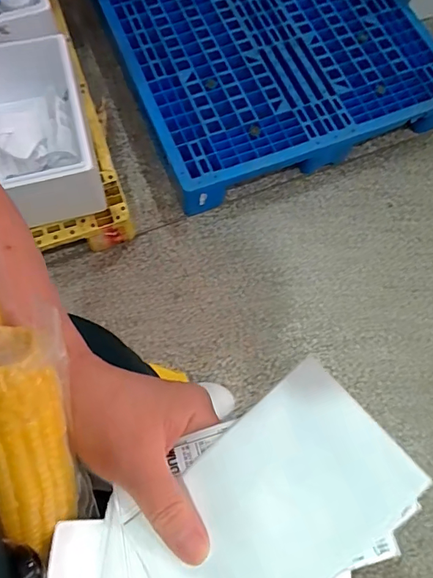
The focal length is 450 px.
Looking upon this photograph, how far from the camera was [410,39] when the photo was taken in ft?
4.83

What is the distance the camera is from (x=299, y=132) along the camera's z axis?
4.378 ft

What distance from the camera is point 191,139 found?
133.6cm

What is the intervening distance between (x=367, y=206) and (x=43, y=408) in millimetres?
1427

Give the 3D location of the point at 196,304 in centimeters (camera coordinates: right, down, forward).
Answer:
(-6.0, 4.3, 133.5)

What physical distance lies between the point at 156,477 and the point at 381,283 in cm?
128.8

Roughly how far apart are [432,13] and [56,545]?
2002 millimetres

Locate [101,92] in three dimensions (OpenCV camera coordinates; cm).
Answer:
(-41.0, -70.5, 155.6)

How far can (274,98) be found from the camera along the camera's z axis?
137.4 cm

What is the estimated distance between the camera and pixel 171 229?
4.569 ft

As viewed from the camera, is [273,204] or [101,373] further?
[273,204]

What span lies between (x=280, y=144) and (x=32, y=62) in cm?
72.6

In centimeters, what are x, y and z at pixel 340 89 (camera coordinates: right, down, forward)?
(39.2, -63.4, 139.4)

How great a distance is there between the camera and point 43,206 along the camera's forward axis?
1644 mm

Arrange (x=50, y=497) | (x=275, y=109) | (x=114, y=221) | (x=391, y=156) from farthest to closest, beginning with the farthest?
1. (x=391, y=156)
2. (x=275, y=109)
3. (x=114, y=221)
4. (x=50, y=497)

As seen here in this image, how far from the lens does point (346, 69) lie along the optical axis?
1.42 metres

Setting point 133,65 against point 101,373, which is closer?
point 101,373

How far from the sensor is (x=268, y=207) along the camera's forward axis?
1425mm

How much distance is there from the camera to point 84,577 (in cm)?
21.9

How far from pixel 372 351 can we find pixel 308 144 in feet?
2.09

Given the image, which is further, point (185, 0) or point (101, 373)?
point (185, 0)

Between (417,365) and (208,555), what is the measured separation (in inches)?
48.79

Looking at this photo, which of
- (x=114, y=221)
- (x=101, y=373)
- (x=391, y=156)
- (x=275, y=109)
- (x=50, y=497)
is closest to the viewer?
(x=50, y=497)
